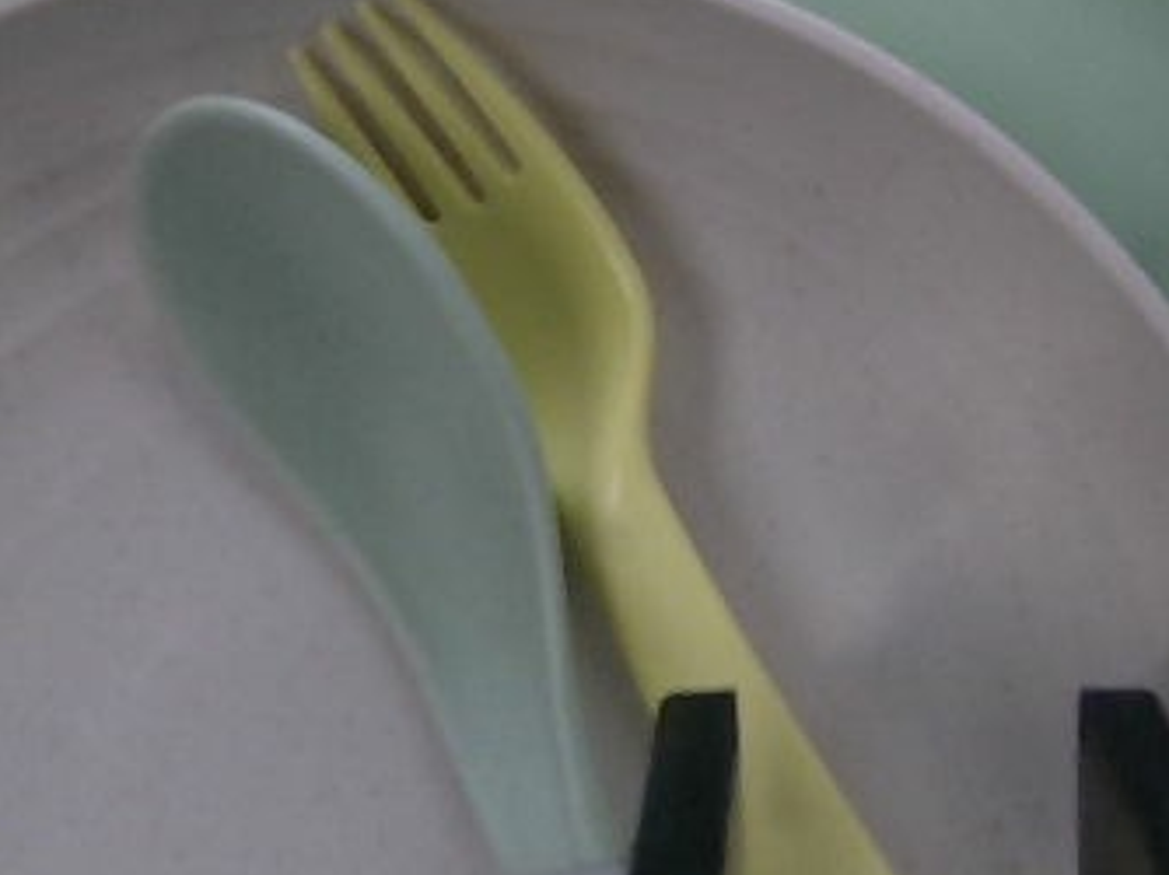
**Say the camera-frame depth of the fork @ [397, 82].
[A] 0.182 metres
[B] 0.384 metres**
[A] 0.182 metres

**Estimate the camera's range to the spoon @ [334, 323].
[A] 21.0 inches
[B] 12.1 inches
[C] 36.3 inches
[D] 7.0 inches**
[D] 7.0 inches

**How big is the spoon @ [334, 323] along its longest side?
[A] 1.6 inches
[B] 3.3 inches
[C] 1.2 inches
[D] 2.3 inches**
[B] 3.3 inches

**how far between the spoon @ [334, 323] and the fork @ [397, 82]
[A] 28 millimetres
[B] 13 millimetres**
[A] 28 millimetres

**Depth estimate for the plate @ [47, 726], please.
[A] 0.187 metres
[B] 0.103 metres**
[A] 0.187 metres

